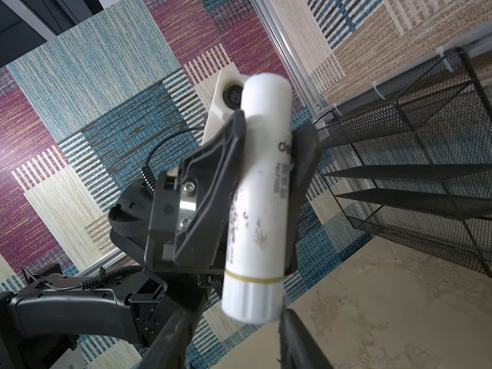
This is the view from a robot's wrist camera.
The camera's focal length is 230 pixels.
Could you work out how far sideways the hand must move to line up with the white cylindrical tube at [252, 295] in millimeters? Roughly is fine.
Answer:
8 mm to the right
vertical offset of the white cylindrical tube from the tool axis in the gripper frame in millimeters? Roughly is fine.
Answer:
19 mm up
